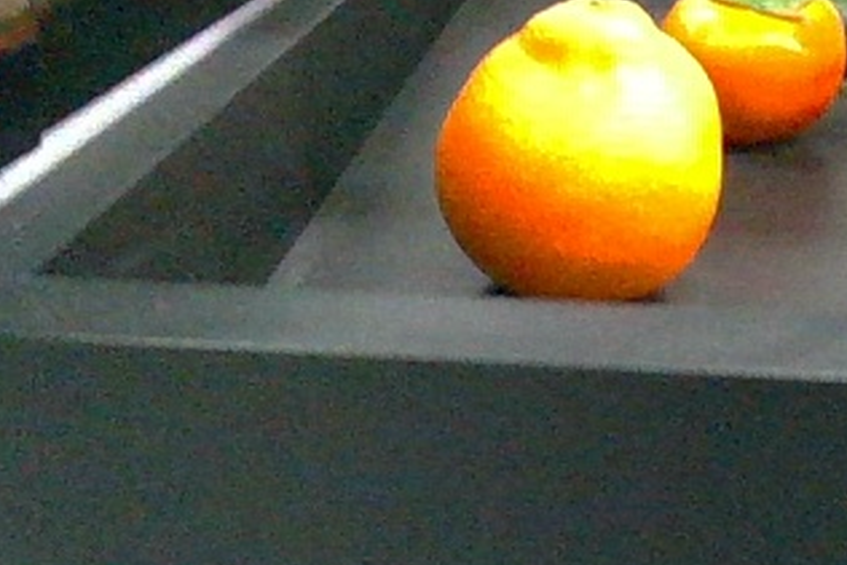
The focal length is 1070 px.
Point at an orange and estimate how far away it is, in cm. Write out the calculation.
Location: (580, 145)
Edge pixels: (479, 267), (690, 57)
Size in the image = sqrt((690 - 479)^2 + (267 - 57)^2) = 298 px
Real size: about 8.7 cm
Depth = focal length * real size / size in the image = 1070 * 8.7 / 298 = 31.2 cm
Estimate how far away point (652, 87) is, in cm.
29.4
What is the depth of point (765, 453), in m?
0.179
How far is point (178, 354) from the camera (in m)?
0.177
